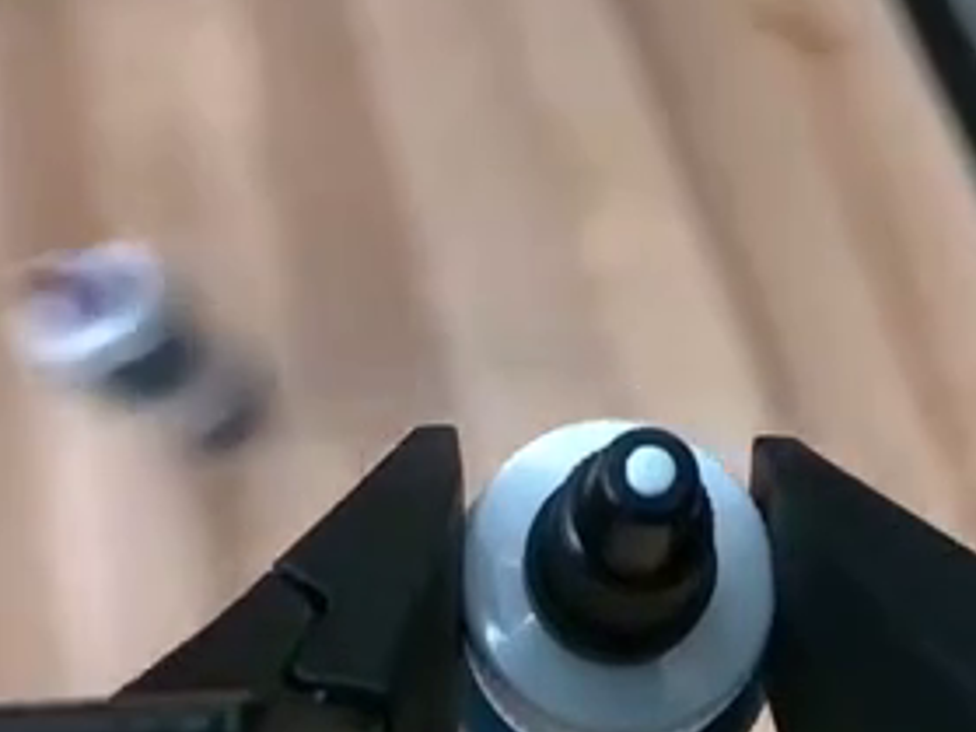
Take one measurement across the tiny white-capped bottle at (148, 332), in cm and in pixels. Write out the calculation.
Real size ≈ 3.2 cm
Edge pixels: (116, 399), (174, 279)
Size in pixels = √((174 - 116)² + (399 - 279)²) = 133 px
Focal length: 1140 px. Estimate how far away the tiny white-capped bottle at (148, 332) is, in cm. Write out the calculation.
Distance from the camera = focal length · real size / size in pixels = 1140 · 3.2 / 133 = 27.4 cm
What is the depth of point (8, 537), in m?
0.345
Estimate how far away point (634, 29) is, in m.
0.397
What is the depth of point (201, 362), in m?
0.301
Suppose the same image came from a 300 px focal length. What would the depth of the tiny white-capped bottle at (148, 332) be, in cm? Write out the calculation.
Distance from the camera = focal length · real size / size in pixels = 300 · 3.2 / 133 = 7.2 cm
